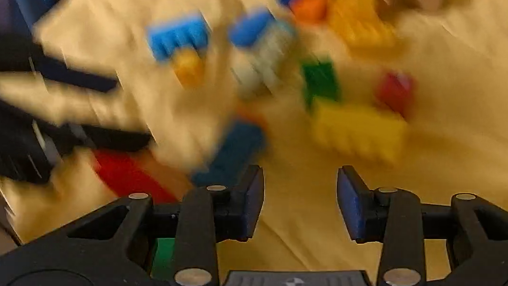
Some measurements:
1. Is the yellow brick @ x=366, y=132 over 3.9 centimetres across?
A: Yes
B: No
B
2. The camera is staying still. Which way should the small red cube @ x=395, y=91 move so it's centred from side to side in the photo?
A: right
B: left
B
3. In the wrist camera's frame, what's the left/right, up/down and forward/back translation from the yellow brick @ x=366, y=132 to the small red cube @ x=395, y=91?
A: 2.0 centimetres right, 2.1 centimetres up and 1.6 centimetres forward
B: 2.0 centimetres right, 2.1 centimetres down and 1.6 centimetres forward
A
